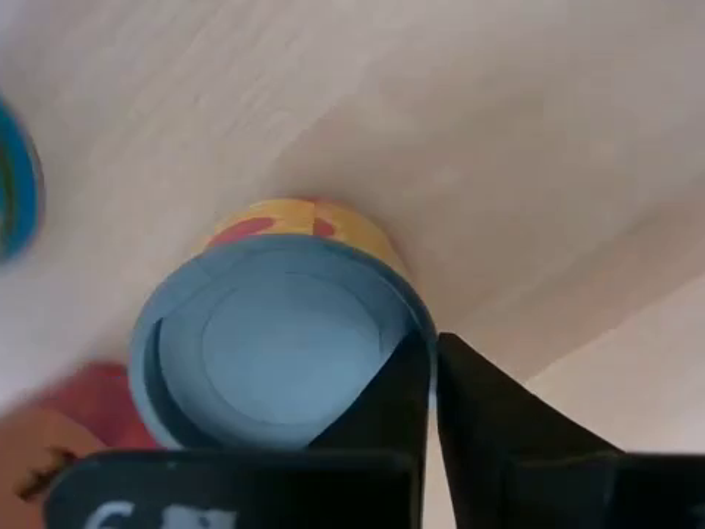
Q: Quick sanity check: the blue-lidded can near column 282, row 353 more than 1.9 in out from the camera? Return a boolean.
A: True
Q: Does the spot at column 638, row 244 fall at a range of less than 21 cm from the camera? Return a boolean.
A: True
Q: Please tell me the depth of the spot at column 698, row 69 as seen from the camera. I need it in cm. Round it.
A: Approximately 10 cm.
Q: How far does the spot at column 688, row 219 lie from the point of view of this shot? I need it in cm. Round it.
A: It's about 14 cm away.
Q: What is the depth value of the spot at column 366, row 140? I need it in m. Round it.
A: Looks like 0.12 m.
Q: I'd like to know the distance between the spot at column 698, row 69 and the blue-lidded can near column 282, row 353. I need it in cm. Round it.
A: 12 cm
